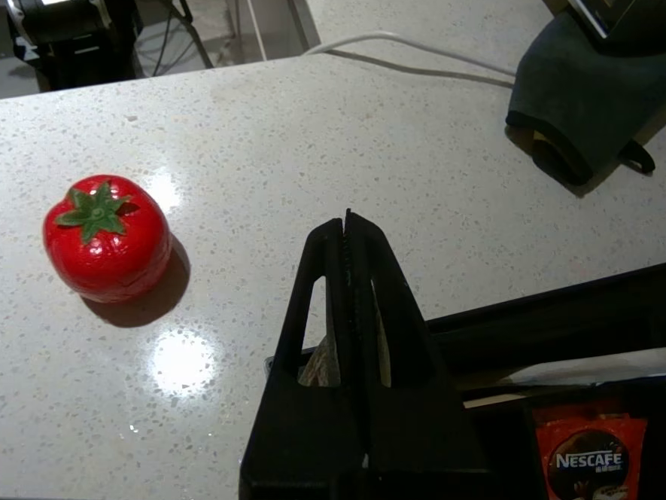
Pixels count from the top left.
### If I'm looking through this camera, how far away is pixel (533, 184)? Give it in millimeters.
403 mm

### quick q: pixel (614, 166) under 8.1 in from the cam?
no

